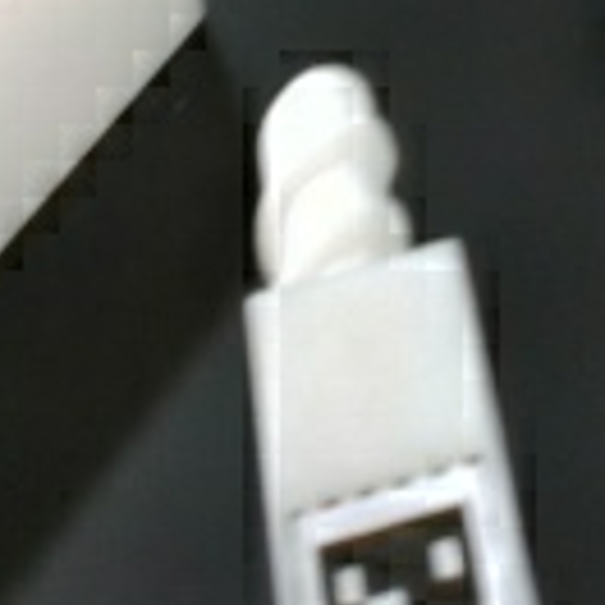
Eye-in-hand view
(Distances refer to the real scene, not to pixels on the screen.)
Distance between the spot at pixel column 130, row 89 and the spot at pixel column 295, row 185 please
They're about 46 millimetres apart.
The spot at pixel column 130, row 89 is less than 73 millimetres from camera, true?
no
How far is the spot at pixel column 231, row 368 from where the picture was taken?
That's 130 millimetres.
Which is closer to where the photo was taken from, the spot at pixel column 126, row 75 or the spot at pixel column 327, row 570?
The spot at pixel column 327, row 570 is closest.
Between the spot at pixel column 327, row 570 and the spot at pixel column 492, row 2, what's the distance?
approx 92 millimetres
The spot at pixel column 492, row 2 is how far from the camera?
It's about 152 millimetres away.
